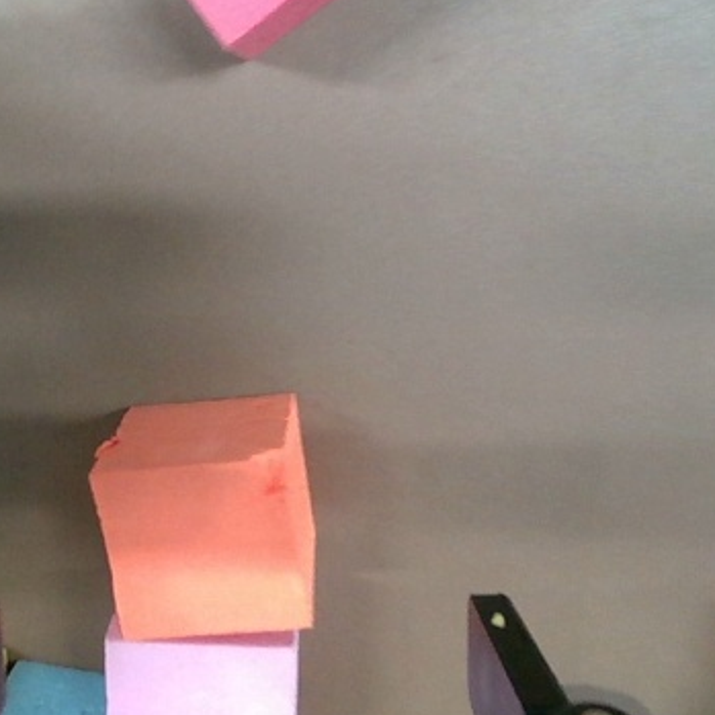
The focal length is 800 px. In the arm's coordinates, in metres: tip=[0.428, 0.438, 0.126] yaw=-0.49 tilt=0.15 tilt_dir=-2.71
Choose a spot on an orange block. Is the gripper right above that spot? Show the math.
Orange block: at (201, 517)
Spot straight below the gripper: (273, 462)
Offset right in the image: about -0.021 m
Offset up in the image: about -0.017 m
Image right, in the arm's axes = (cos(yaw), sin(yaw)) = (cos(-0.49), sin(-0.49)) = (0.882, -0.471)
Image up, in the arm's axes = (-sin(yaw), cos(yaw)) = (0.471, 0.882)
Move = offset right * image right + offset up * image up = -0.021 * (0.882, -0.471) + (-0.017) * (0.471, 0.882) = (-0.027, -0.005) m
Goal = tip + move = (0.428, 0.438) + (-0.027, -0.005) = (0.401, 0.433) m
Length of the move = sqrt((-0.027)^2 + (-0.005)^2) = 0.027 m
Lined up (within 0.02 m)? 0.027 >= 0.02, so no
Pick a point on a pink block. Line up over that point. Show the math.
Pink block: at (201, 713)
Spot straight below the gripper: (273, 462)
Offset right in the image: about -0.024 m
Offset up in the image: about -0.089 m
Image right, in the arm's axes = (cos(yaw), sin(yaw)) = (cos(-0.49), sin(-0.49)) = (0.882, -0.471)
Image up, in the arm's axes = (-sin(yaw), cos(yaw)) = (0.471, 0.882)
Move = offset right * image right + offset up * image up = -0.024 * (0.882, -0.471) + (-0.089) * (0.471, 0.882) = (-0.063, -0.067) m
Goal = tip + move = (0.428, 0.438) + (-0.063, -0.067) = (0.365, 0.371) m
Length of the move = sqrt((-0.063)^2 + (-0.067)^2) = 0.092 m
Lined up before moving (within 0.02 m)? 0.092 >= 0.02, so no
